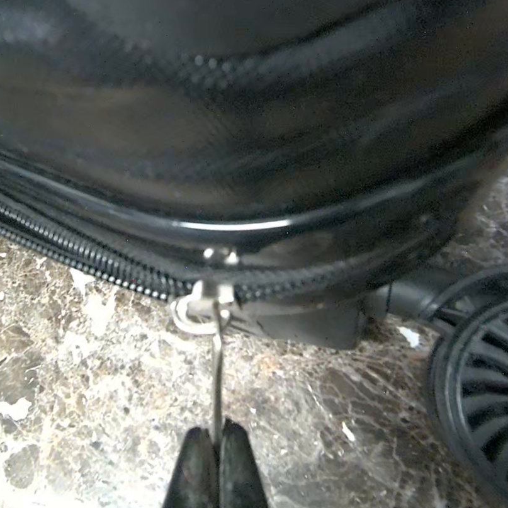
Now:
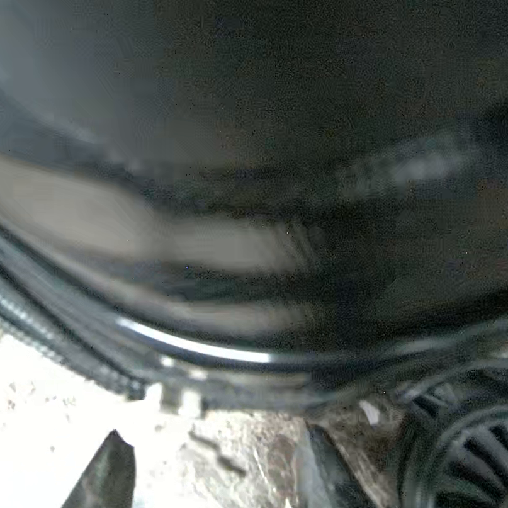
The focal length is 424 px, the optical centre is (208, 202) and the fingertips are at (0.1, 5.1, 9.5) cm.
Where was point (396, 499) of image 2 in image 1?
[430, 400]
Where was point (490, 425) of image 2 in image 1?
[504, 318]
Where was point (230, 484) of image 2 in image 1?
[289, 416]
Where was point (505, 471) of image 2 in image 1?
out of view
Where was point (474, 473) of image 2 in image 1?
[495, 361]
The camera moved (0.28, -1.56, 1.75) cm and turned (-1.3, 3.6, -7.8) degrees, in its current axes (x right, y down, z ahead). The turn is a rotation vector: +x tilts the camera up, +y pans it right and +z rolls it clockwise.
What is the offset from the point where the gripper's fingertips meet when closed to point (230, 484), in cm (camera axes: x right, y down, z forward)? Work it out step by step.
In image 1: (289, 416)
Lens distortion: small
Corrected for the turn = (289, 416) rotated by (1.3, -3.6, 7.8) degrees = (233, 409)
Parallax in y = 409 - 484 = -75 px
Pixels from centre = 409 - 202 = 207 px
Depth = (focal length * move down - pixels from centre * move ahead) / parallax = (424 * (-1.56) - 207 * 1.75) / (-75) = (-661.44 - 362.25) / (-75) = -1023.69 / (-75) = 13.6 cm
Right of the camera ≈ 0.7 cm
Down from the camera ≈ 8.4 cm
Offset = (right, down, depth) - fingertips = (0.7, 8.4, 13.6) - (0.1, 5.1, 9.5) = (0.6, 3.3, 4.1) cm
Between the fingers? no
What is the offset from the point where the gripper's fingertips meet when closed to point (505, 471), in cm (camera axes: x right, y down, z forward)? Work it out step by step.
In image 1: out of view, so can't triangulate
Estimated depth ≈ 11.9 cm
Right of the camera ≈ 8.4 cm
Down from the camera ≈ 7.1 cm
Offset = (right, down, depth) - fingertips = (8.4, 7.1, 11.9) - (0.1, 5.1, 9.5) = (8.3, 2.0, 2.4) cm
Between the fingers? no
